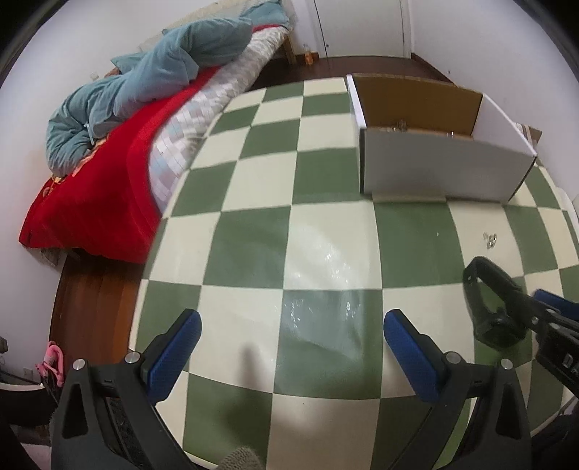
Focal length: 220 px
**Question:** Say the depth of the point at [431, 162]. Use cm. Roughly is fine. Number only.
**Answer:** 14

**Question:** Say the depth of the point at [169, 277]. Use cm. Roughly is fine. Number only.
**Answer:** 20

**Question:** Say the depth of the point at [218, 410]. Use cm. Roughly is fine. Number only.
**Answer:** 13

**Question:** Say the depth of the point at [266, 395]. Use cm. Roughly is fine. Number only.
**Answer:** 13

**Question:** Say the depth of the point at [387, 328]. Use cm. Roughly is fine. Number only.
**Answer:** 11

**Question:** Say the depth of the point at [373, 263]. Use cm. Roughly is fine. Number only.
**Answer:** 16

